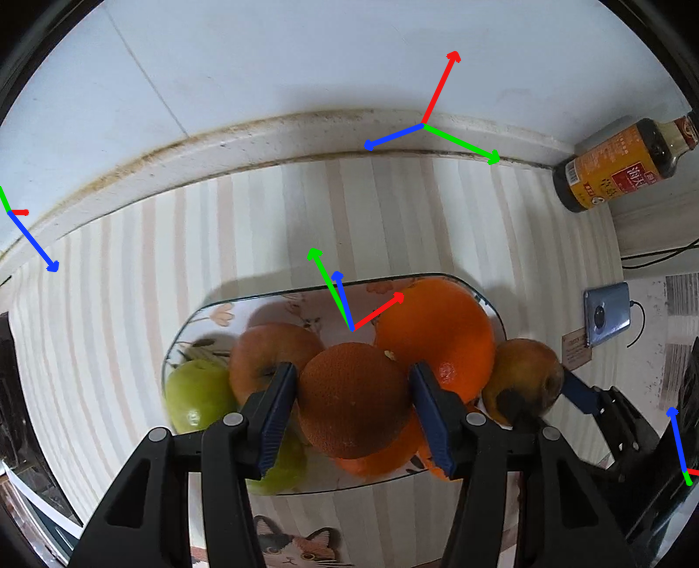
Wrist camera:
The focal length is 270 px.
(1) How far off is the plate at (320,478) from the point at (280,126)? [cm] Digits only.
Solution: 26.7
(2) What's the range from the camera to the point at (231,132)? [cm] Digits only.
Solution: 15.6
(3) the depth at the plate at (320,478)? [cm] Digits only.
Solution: 17.4
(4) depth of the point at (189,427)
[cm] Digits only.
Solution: 13.2
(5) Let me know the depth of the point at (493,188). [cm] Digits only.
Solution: 22.5
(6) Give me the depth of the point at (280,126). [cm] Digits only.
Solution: 16.1
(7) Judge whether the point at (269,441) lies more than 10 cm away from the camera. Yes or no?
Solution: no
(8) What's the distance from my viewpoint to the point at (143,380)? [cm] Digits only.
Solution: 18.0
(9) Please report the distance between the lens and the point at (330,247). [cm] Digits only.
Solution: 20.4
